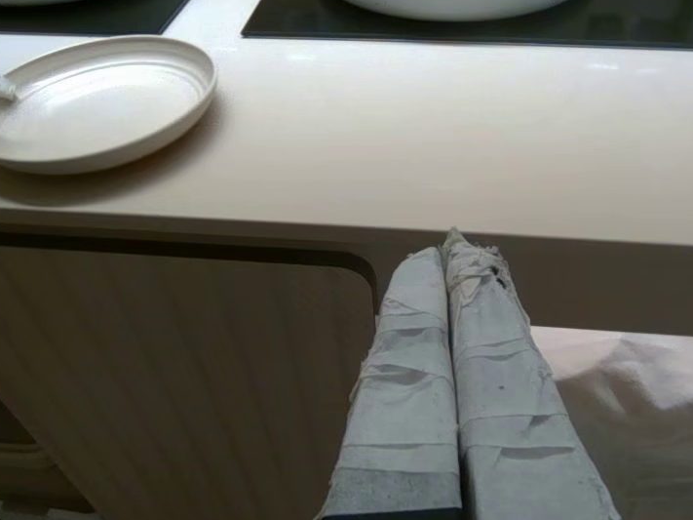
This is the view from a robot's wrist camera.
Prompt: What's the distance to point [156, 318] from the camera position?
Response: 52.4 cm

Prompt: What's the distance to point [44, 177] from the camera position?
Response: 48.3 cm

Prompt: What's the distance to point [544, 32] from the camera position?
Response: 60.1 cm

